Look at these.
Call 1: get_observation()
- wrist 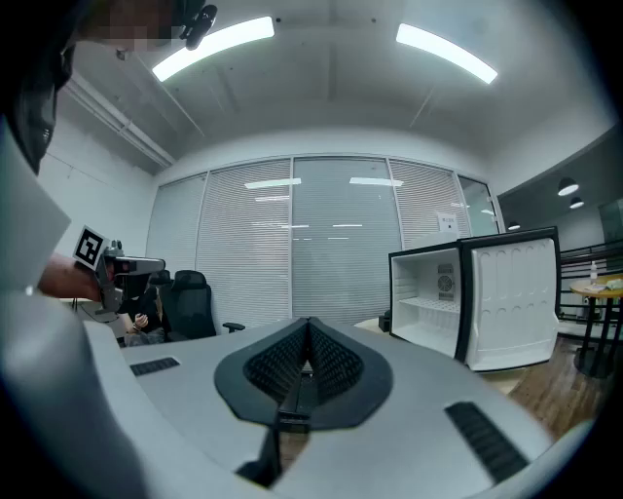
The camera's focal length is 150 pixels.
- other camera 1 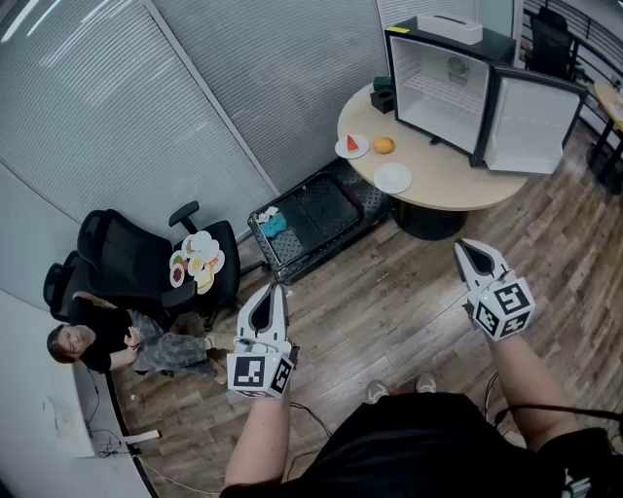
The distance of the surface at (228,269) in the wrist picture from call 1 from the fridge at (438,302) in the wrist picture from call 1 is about 1.70 m.
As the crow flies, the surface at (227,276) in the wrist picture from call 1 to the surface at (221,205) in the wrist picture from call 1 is 0.82 m.
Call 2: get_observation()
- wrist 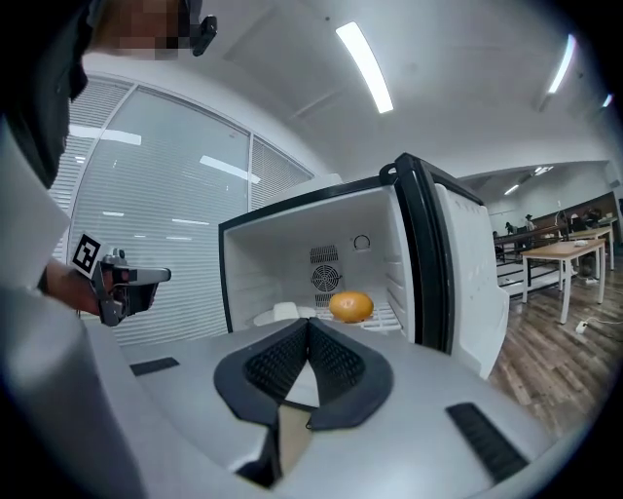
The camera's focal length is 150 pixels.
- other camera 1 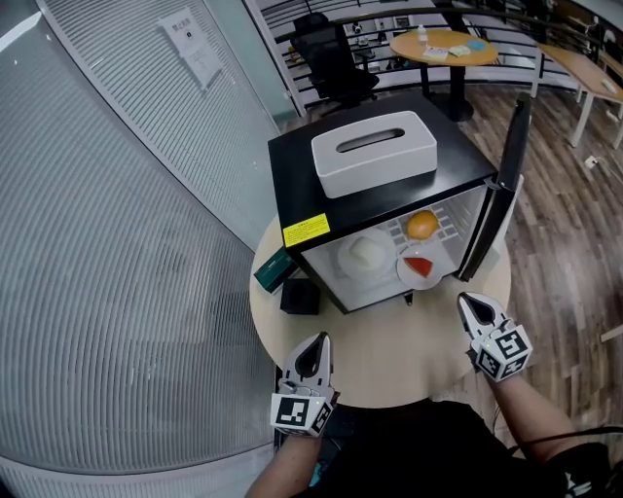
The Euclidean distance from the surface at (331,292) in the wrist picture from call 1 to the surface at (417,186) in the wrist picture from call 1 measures 1.56 m.
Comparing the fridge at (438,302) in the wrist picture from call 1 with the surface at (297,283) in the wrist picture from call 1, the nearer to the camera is the fridge at (438,302) in the wrist picture from call 1.
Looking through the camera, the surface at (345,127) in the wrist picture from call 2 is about 2.20 m away.
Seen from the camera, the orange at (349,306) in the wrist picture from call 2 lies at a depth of 0.28 m.
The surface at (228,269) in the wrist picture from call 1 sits 1.40 m from the camera.
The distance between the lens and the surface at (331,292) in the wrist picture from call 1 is 1.32 m.
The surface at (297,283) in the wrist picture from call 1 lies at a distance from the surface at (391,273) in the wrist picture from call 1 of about 0.85 m.
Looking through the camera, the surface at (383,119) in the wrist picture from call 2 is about 1.97 m away.
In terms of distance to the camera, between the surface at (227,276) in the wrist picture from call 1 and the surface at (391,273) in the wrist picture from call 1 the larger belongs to the surface at (227,276) in the wrist picture from call 1.
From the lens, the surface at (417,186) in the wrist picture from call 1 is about 1.43 m away.
